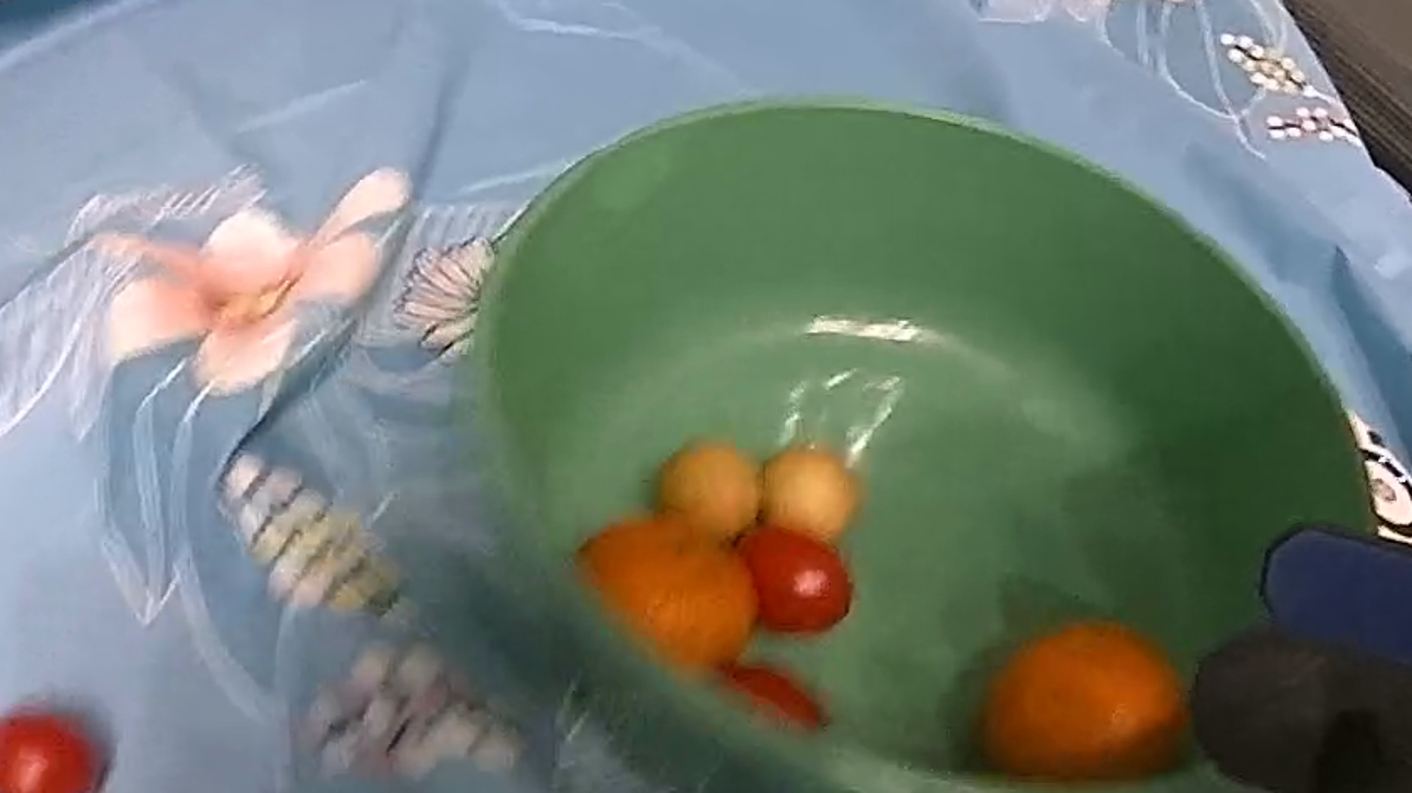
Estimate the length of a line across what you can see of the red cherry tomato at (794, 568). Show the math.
Actual size ≈ 2.6 cm
Opposite edges: (780, 528), (816, 631)
Size in the image = √((816 - 780)² + (631 - 528)²) = 109 px
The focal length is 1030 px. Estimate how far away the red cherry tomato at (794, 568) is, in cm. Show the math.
Depth = focal length · actual size / size in the image = 1030 · 2.6 / 109 = 24.6 cm
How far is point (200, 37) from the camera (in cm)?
40.9
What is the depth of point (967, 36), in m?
0.478
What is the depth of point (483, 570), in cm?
25.5
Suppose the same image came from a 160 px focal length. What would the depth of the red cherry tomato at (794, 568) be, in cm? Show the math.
Depth = focal length · actual size / size in the image = 160 · 2.6 / 109 = 3.8 cm
